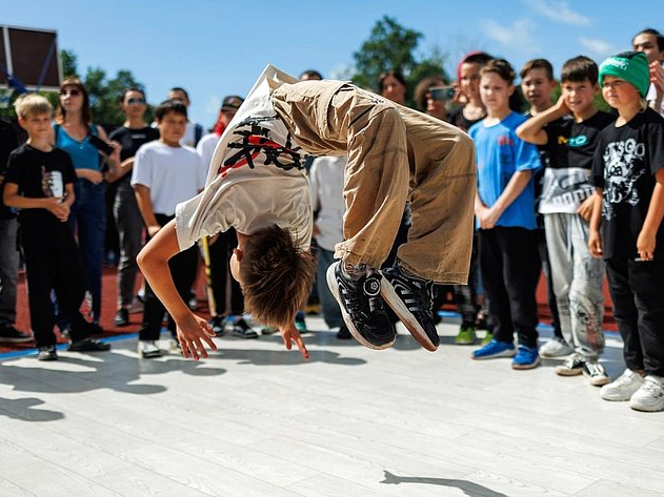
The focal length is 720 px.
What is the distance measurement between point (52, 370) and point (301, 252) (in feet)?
9.25

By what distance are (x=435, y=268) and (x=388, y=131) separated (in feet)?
1.83

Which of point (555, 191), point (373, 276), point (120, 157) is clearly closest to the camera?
point (373, 276)

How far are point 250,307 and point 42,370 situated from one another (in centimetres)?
275

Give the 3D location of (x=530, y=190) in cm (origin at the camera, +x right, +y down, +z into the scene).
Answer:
(133, -39, 483)

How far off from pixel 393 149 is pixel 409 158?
0.31 meters

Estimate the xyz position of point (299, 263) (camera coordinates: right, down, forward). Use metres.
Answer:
(-0.13, 0.06, 2.81)

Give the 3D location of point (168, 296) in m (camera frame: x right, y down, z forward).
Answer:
(-0.64, 0.19, 2.88)

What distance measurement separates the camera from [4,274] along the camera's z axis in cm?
587

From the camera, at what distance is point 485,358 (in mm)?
4998

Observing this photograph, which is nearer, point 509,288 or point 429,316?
point 429,316

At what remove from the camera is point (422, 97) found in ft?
21.7

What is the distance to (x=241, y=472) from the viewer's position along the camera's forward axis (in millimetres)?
3018

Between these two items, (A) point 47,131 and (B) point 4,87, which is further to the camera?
(B) point 4,87

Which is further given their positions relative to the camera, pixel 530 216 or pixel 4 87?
pixel 4 87

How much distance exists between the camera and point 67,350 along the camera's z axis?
5.52 metres

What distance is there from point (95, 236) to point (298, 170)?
3704mm

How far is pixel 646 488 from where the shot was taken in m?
2.74

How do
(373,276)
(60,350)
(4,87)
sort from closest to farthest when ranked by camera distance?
(373,276) < (60,350) < (4,87)

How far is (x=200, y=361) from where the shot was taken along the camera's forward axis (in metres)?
5.15

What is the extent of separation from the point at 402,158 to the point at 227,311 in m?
4.24

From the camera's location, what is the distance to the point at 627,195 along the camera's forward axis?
12.6 feet

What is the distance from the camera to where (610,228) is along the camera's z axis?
12.8ft
